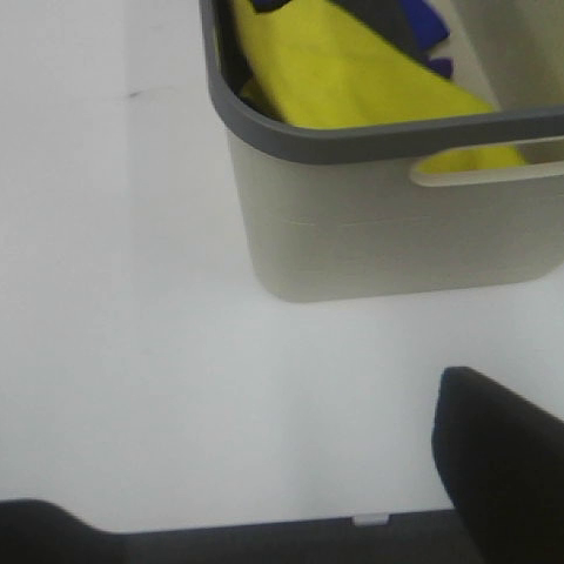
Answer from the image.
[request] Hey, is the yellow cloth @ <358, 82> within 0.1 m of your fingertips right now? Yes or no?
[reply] no
